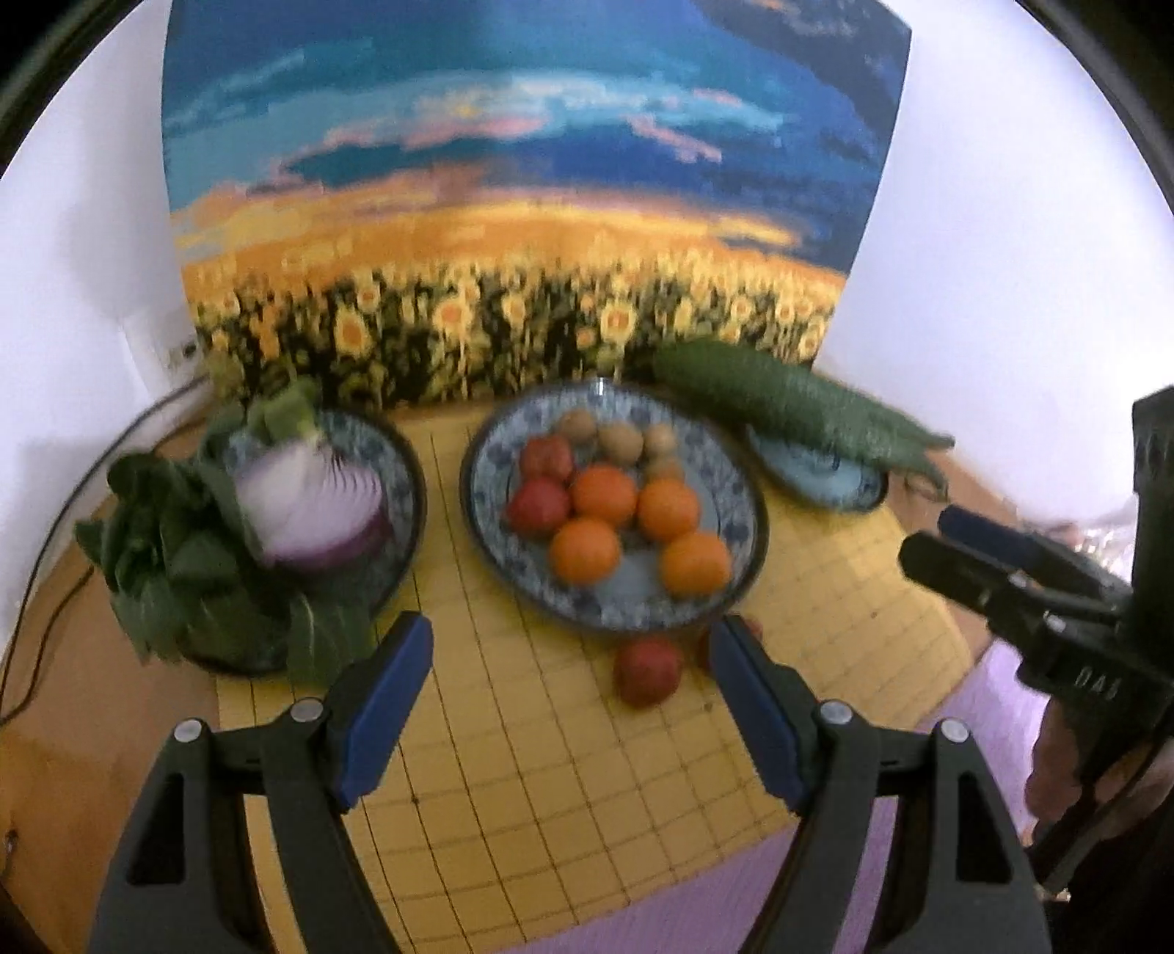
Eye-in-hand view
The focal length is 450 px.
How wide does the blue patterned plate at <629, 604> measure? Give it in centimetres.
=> 17.2 cm
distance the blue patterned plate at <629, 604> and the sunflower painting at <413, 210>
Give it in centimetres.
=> 23.5 cm
